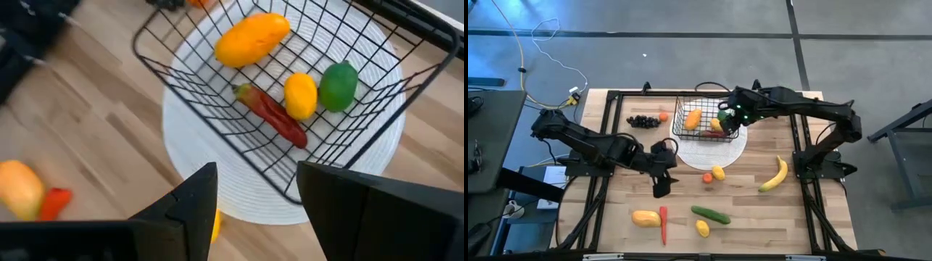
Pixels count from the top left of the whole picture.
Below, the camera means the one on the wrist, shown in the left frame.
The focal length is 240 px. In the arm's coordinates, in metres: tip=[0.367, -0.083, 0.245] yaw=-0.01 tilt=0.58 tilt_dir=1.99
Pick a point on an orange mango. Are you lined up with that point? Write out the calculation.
Orange mango: at (252, 38)
Spot straight below the gripper: (287, 171)
Offset right in the image ≈ -0.040 m
Offset up in the image ≈ 0.186 m
Image right, in the arm's axes = (cos(yaw), sin(yaw)) = (cos(-0.01), sin(-0.01)) = (1.000, -0.010)
Image up, in the arm's axes = (-sin(yaw), cos(yaw)) = (0.010, 1.000)
Move = offset right × image right + offset up × image up = -0.040 × (1.000, -0.010) + 0.186 × (0.010, 1.000) = (-0.038, 0.186) m
Goal = tip + move = (0.367, -0.083) + (-0.038, 0.186) = (0.329, 0.103) m
Distance to move = √((-0.038)² + 0.186²) = 0.190 m
Lined up (within 0.02 m)? 0.190 ≥ 0.02, so no
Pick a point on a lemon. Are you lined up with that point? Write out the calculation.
Lemon: at (300, 94)
Spot straight below the gripper: (287, 171)
Offset right in the image ≈ 0.022 m
Offset up in the image ≈ 0.101 m
Image right, in the arm's axes = (cos(yaw), sin(yaw)) = (cos(-0.01), sin(-0.01)) = (1.000, -0.010)
Image up, in the arm's axes = (-sin(yaw), cos(yaw)) = (0.010, 1.000)
Move = offset right × image right + offset up × image up = 0.022 × (1.000, -0.010) + 0.101 × (0.010, 1.000) = (0.023, 0.101) m
Goal = tip + move = (0.367, -0.083) + (0.023, 0.101) = (0.390, 0.018) m
Distance to move = √(0.023² + 0.101²) = 0.104 m
Lined up (within 0.02 m)? 0.104 ≥ 0.02, so no
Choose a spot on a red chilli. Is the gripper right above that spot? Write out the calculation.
Red chilli: at (271, 115)
Spot straight below the gripper: (287, 171)
Offset right in the image ≈ -0.018 m
Offset up in the image ≈ 0.079 m
Image right, in the arm's axes = (cos(yaw), sin(yaw)) = (cos(-0.01), sin(-0.01)) = (1.000, -0.010)
Image up, in the arm's axes = (-sin(yaw), cos(yaw)) = (0.010, 1.000)
Move = offset right × image right + offset up × image up = -0.018 × (1.000, -0.010) + 0.079 × (0.010, 1.000) = (-0.017, 0.079) m
Goal = tip + move = (0.367, -0.083) + (-0.017, 0.079) = (0.350, -0.004) m
Distance to move = √((-0.017)² + 0.079²) = 0.081 m
Lined up (within 0.02 m)? 0.081 ≥ 0.02, so no
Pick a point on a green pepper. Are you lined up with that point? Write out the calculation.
Green pepper: at (339, 85)
Spot straight below the gripper: (287, 171)
Offset right in the image ≈ 0.071 m
Offset up in the image ≈ 0.110 m
Image right, in the arm's axes = (cos(yaw), sin(yaw)) = (cos(-0.01), sin(-0.01)) = (1.000, -0.010)
Image up, in the arm's axes = (-sin(yaw), cos(yaw)) = (0.010, 1.000)
Move = offset right × image right + offset up × image up = 0.071 × (1.000, -0.010) + 0.110 × (0.010, 1.000) = (0.072, 0.109) m
Goal = tip + move = (0.367, -0.083) + (0.072, 0.109) = (0.439, 0.026) m
Distance to move = √(0.072² + 0.109²) = 0.131 m
Lined up (within 0.02 m)? 0.131 ≥ 0.02, so no
